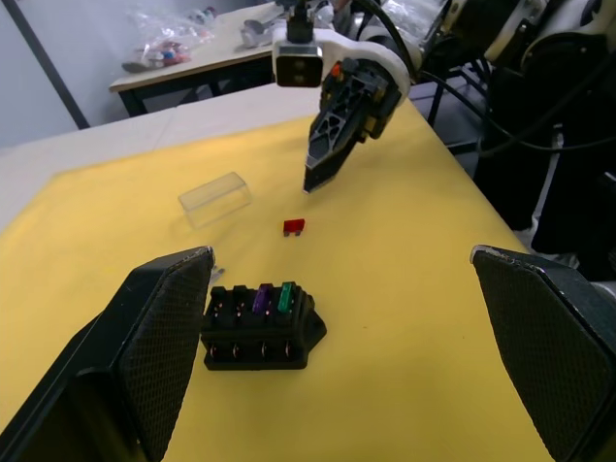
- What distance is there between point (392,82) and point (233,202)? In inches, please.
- 7.2 in.
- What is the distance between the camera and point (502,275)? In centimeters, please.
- 8.7 cm.
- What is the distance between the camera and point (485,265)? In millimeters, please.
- 96 mm.
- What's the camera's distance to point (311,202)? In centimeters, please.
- 33.9 cm.
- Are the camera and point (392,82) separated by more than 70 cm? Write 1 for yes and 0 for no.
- 0
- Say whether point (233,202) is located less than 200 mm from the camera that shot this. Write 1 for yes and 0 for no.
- 0
